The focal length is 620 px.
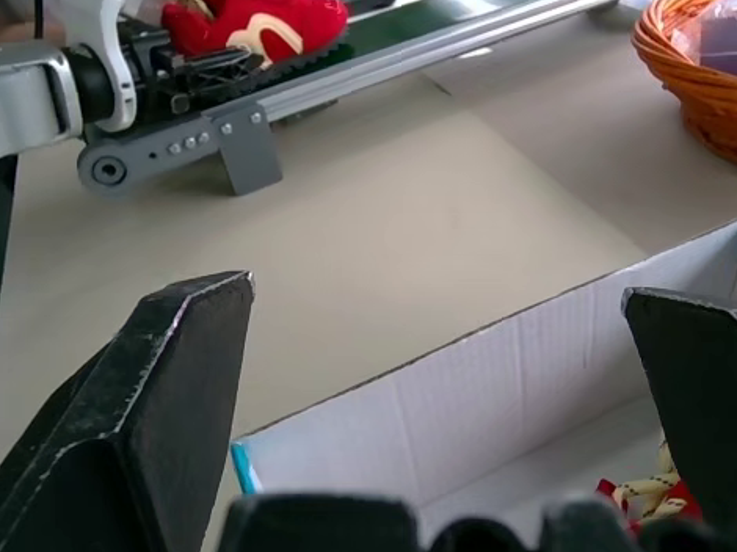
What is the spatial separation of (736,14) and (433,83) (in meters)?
0.269

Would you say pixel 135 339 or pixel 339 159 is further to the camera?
pixel 339 159

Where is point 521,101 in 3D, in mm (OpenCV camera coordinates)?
(137, -156, 545)

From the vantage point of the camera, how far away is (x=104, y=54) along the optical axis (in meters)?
0.397

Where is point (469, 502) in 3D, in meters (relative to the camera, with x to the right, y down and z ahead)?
(0.044, 0.099, 0.269)

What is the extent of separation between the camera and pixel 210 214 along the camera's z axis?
49.1 cm

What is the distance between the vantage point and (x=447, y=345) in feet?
0.746

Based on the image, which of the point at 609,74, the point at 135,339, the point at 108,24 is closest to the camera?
the point at 135,339

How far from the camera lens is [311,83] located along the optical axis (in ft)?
1.577

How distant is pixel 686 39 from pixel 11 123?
463 millimetres

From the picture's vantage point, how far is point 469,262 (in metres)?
0.392

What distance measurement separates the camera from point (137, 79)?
43.3 cm

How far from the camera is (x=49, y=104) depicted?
1.249 feet

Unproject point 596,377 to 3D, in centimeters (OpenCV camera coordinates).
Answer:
(10.0, 4.4, 26.8)

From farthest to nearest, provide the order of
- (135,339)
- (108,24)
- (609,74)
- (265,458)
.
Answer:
1. (609,74)
2. (108,24)
3. (265,458)
4. (135,339)

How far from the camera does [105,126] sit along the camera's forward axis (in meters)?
0.428

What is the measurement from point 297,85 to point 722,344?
0.443 m

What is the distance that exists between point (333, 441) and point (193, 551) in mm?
160

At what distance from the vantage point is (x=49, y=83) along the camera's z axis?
1.237 feet

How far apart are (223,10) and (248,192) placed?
136 millimetres

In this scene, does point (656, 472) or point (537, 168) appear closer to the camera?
point (656, 472)

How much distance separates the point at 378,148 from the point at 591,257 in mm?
220
